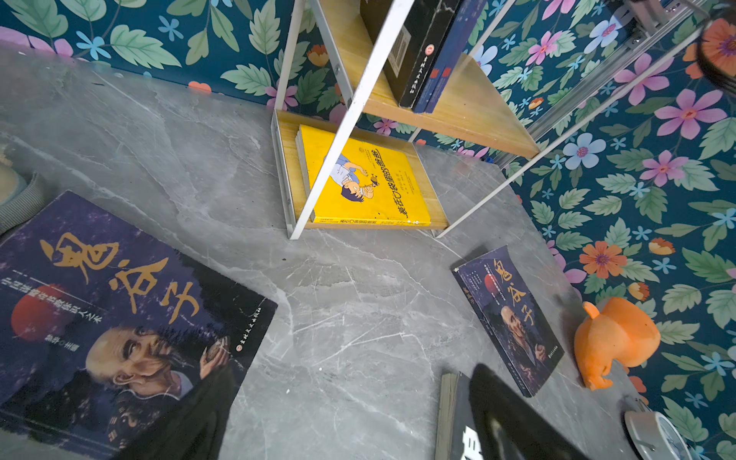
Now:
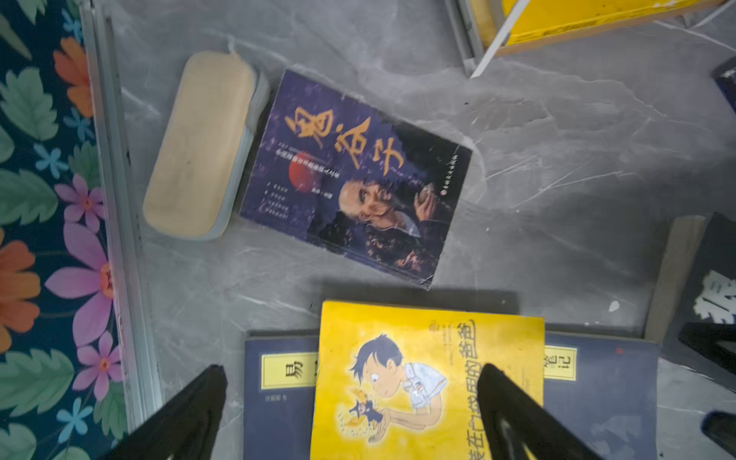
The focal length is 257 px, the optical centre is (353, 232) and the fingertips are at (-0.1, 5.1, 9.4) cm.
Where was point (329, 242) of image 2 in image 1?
[40, 423]
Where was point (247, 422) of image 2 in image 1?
out of view
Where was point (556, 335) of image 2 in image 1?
out of view
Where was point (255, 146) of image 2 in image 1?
out of view
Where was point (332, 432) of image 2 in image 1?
out of view
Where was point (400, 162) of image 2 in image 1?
[194, 310]
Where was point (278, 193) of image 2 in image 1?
out of view
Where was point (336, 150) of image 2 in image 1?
[109, 288]
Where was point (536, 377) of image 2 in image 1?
out of view
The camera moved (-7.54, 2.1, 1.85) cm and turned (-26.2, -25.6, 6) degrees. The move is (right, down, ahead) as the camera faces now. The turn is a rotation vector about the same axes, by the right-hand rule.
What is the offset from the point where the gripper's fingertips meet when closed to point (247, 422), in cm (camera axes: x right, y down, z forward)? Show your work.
Same point in image 1: out of view, so can't triangulate
Depth by eye ≈ 24.6 cm
Right of the camera ≈ -10.1 cm
Down from the camera ≈ 17.0 cm
Offset = (right, down, depth) − fingertips = (-10.1, 17.0, 24.6) − (-0.1, 5.1, 9.4) = (-10.0, 11.9, 15.2) cm
Would closing now pinch that exact spot? no
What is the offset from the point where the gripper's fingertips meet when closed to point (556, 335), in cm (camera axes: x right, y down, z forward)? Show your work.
Same point in image 1: out of view, so can't triangulate
Depth by eye ≈ 25.8 cm
Right of the camera ≈ 20.5 cm
Down from the camera ≈ 9.7 cm
Offset = (right, down, depth) − fingertips = (20.5, 9.7, 25.8) − (-0.1, 5.1, 9.4) = (20.6, 4.6, 16.4) cm
Would closing now pinch that exact spot? no
